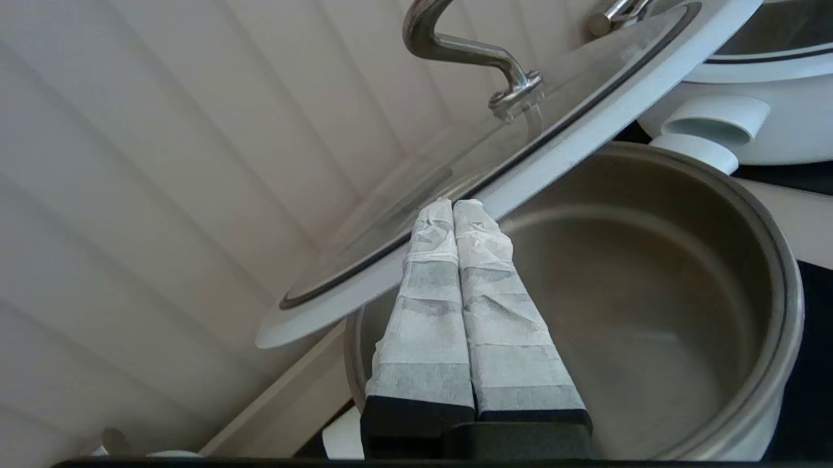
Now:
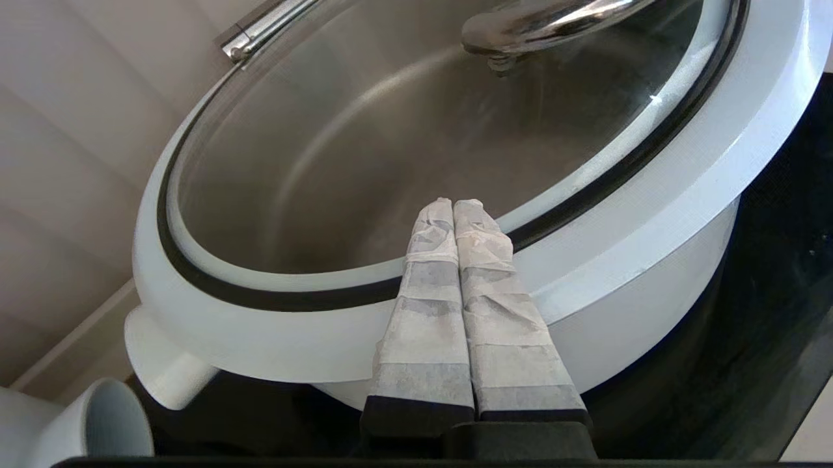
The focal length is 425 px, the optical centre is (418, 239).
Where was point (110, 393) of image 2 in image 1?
out of view
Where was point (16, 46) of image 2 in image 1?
[235, 221]
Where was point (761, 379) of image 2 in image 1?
out of view
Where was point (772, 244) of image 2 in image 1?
[812, 421]
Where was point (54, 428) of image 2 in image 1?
out of view
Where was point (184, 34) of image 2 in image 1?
[336, 200]
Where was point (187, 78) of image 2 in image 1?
[334, 230]
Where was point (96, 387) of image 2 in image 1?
out of view
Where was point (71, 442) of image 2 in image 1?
out of view
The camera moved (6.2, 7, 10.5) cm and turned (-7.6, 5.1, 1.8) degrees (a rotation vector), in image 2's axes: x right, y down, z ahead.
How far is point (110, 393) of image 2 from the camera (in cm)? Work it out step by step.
In image 1: out of view, so can't triangulate
Estimated depth ≈ 22.3 cm
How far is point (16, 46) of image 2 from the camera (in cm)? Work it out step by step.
In image 1: (235, 221)
Lens distortion: small
With the camera's turn undone = (235, 221) rotated by (7.6, -5.1, -1.8) degrees = (184, 169)
Disparity in x = 184 − 16 = 168 px
Pixels from centre = 184 − 418 = -234 px
Depth = (focal length × move right − pixels from centre × move ahead) / disparity = (425 × 6.2 − (-234) × 10.5) / 168 = (2635 − (-2457)) / 168 = 5092 / 168 = 30.3 cm
